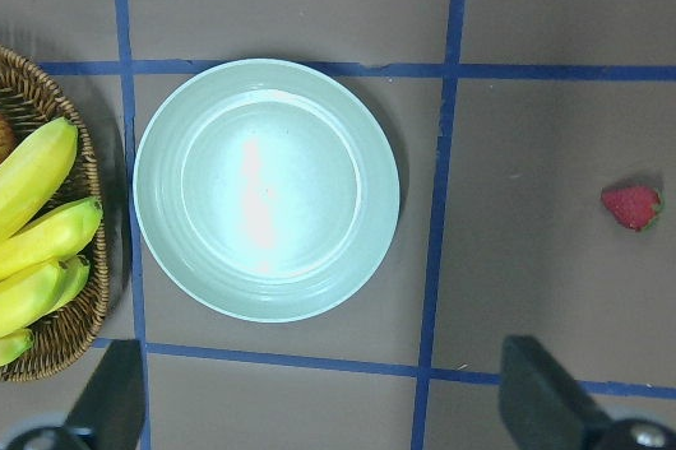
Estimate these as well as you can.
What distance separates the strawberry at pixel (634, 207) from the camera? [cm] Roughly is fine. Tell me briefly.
The strawberry at pixel (634, 207) has a depth from the camera of 40 cm.
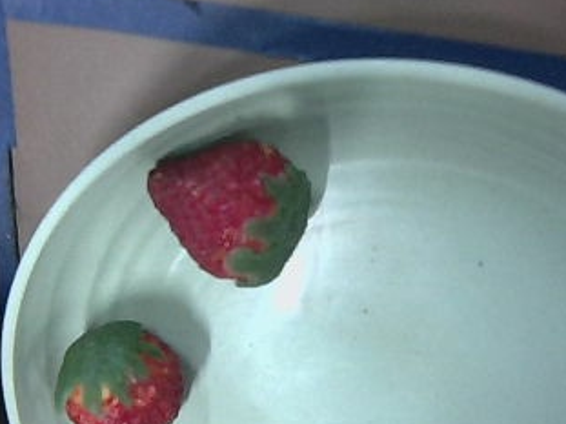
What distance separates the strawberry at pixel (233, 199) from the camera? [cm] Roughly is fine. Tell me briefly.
The strawberry at pixel (233, 199) has a depth from the camera of 18 cm.
